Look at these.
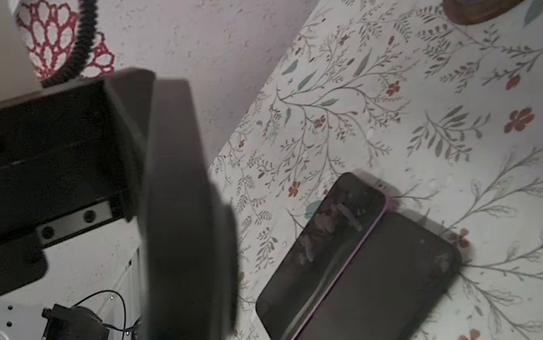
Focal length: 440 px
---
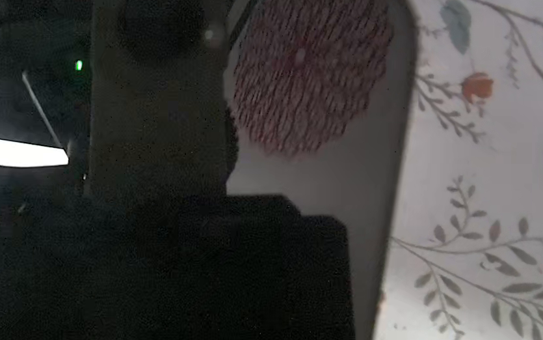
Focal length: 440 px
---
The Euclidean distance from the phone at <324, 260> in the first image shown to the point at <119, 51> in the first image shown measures 466 millimetres.
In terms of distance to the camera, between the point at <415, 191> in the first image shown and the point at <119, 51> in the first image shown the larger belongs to the point at <119, 51> in the first image shown.
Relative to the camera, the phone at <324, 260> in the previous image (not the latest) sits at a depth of 371 millimetres.
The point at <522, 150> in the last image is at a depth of 202 millimetres.
